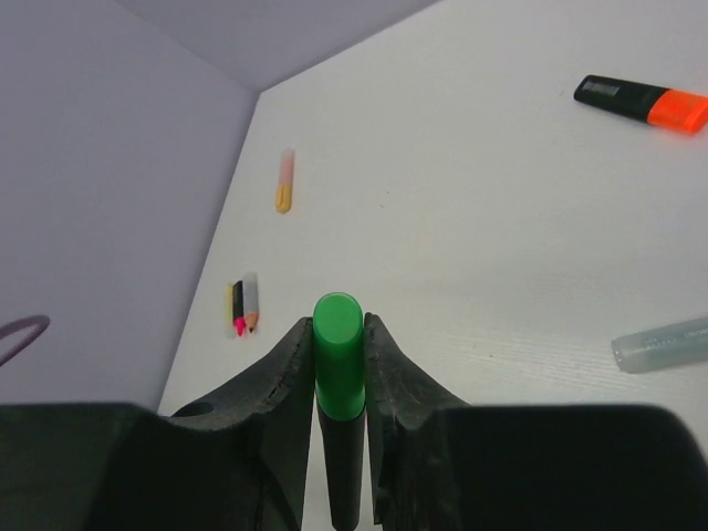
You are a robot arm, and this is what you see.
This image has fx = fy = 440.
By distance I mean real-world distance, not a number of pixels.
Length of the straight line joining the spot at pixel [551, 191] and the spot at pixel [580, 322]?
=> 11.6 cm
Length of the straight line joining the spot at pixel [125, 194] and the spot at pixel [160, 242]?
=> 10.1 cm
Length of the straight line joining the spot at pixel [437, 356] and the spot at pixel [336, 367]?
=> 28.6 cm
